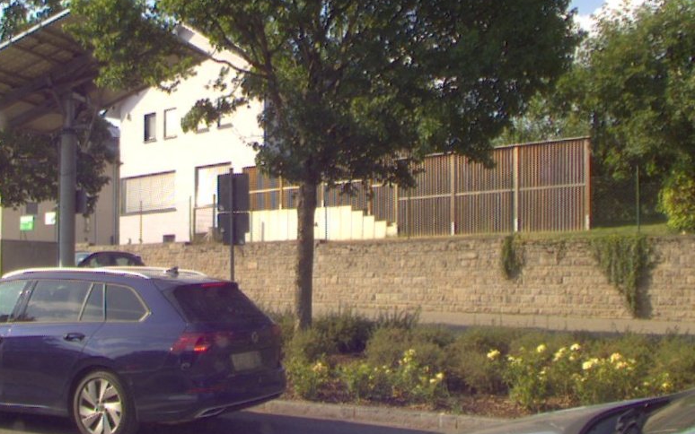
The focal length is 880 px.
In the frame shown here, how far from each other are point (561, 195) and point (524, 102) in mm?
15692

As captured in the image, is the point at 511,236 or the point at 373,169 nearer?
the point at 373,169

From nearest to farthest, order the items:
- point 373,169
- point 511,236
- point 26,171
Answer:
point 373,169
point 26,171
point 511,236

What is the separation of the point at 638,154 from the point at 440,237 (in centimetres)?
741

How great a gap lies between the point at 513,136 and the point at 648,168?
1645cm

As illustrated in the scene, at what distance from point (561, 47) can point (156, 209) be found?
3333cm

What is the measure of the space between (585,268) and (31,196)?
44.7 feet

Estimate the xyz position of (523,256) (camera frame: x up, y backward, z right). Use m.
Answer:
(-1.02, -24.32, 4.49)

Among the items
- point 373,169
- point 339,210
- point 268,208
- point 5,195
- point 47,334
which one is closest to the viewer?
point 47,334

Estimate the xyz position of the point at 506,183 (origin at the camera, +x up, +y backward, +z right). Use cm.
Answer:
(93, -2728, 454)

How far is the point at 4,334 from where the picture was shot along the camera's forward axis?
759 centimetres

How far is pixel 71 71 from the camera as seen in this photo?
46.7ft

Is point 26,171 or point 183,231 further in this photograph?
point 183,231

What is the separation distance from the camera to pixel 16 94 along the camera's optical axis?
14.5 m

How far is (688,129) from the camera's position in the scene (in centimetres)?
2281

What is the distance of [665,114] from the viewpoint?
21.0 m

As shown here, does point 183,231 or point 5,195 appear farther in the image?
point 183,231

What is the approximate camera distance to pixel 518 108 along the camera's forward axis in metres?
10.8

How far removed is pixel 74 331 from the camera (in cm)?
735

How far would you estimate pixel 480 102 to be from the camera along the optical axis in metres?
11.0

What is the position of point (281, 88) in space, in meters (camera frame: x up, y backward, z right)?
(1.57, -11.28, -0.86)

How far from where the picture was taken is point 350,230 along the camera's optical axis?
31.2 m

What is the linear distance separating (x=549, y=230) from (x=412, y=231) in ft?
14.9
